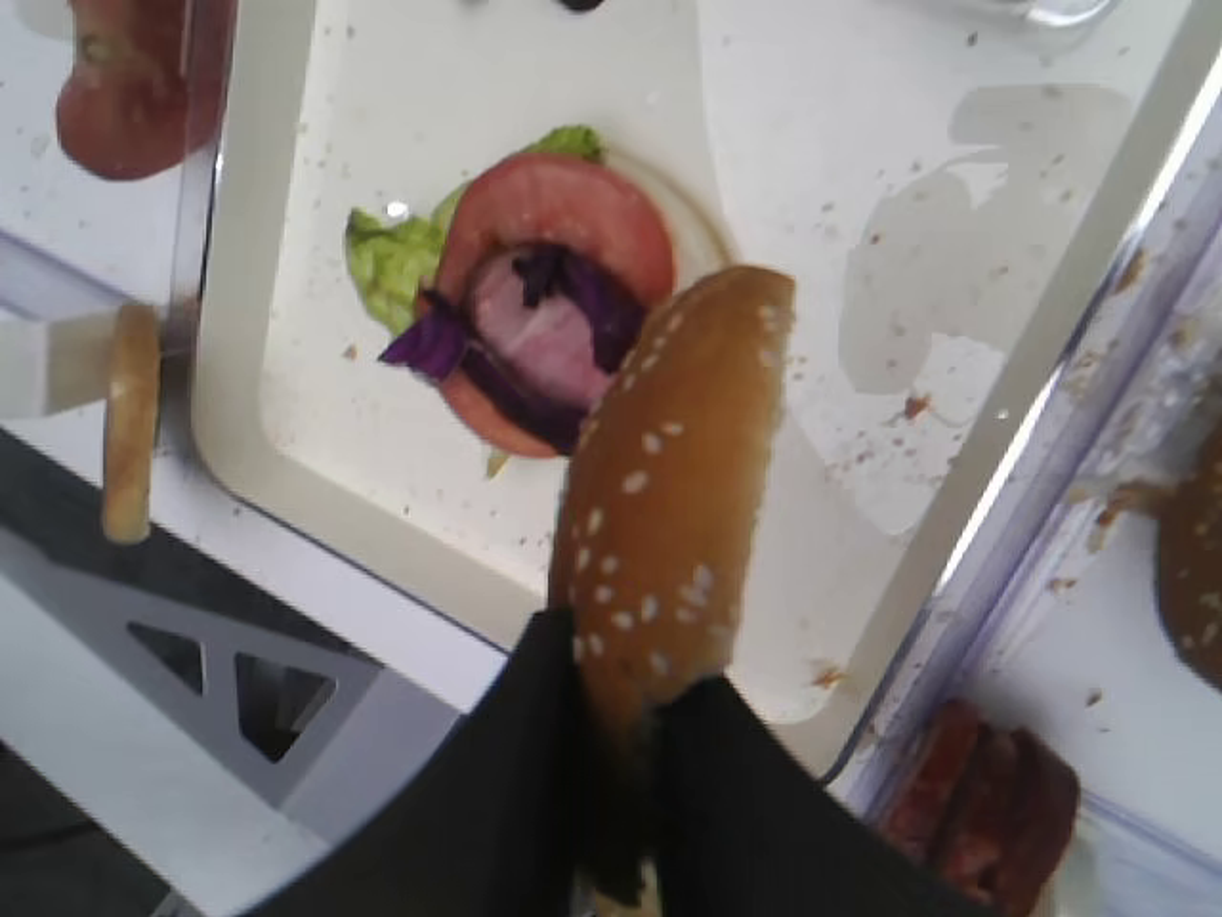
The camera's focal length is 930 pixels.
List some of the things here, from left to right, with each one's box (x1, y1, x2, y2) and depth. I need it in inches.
clear plastic container: [0, 0, 235, 416]; 11.7 in
tomato slice: [55, 0, 235, 180]; 11.6 in
white tray: [193, 0, 1188, 774]; 9.5 in
green lettuce: [344, 126, 605, 336]; 11.0 in
purple cabbage: [378, 245, 645, 455]; 10.5 in
tomato slice: [435, 153, 676, 457]; 9.9 in
bottom burger bun: [439, 147, 733, 458]; 10.1 in
clear plastic container: [838, 111, 1222, 917]; 10.3 in

